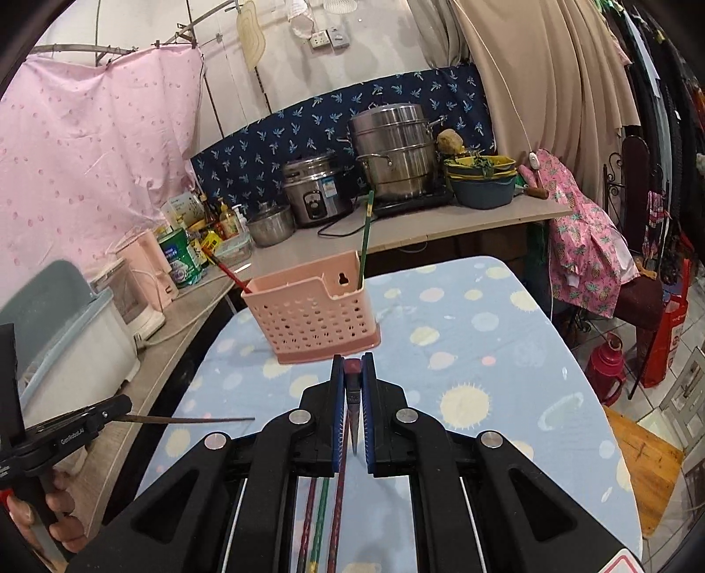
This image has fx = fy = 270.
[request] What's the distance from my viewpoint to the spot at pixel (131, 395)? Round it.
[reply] Estimated at 0.38 metres.
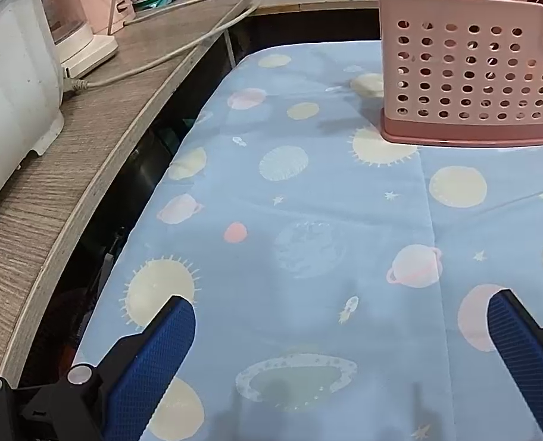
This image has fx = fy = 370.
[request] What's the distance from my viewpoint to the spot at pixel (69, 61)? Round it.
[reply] Estimated at 0.44 metres.
